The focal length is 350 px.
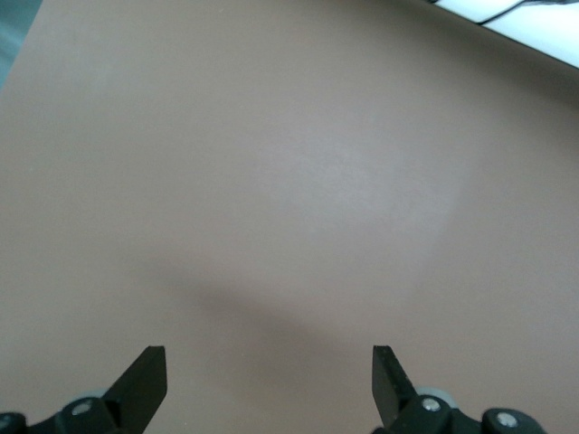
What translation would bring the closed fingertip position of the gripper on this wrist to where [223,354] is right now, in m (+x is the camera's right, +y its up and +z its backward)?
(-0.103, -0.159, -0.413)

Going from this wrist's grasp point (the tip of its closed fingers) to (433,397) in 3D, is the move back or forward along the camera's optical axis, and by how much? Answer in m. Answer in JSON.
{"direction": "back", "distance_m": 0.055}

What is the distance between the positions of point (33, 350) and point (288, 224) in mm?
489

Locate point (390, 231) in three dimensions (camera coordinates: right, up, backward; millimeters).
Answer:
(158, -18, -564)

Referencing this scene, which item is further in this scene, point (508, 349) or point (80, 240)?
point (80, 240)

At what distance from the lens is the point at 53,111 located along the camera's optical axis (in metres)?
0.60

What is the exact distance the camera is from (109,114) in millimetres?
593

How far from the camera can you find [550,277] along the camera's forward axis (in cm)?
54.9

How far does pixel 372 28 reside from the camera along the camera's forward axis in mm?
568

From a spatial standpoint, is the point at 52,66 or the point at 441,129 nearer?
the point at 441,129

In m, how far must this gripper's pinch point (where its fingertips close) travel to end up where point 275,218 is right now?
0.42

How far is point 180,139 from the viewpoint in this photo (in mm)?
586

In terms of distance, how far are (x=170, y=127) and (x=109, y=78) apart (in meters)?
0.14

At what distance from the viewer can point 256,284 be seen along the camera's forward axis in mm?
575

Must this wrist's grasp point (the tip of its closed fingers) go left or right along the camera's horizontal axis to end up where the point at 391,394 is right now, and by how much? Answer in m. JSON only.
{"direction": "right", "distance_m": 0.044}

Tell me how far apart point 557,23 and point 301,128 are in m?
0.39

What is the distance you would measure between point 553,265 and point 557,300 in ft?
0.18

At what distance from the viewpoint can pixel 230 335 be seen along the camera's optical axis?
0.58 metres

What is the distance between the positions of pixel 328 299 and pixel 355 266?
7.0 cm

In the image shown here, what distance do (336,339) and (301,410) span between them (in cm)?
13.1

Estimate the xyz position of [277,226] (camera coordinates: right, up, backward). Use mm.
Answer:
(-25, -9, -575)

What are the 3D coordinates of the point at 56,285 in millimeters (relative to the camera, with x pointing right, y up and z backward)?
(-404, -110, -595)

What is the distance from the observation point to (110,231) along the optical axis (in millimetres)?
591

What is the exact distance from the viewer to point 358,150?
22.40 inches
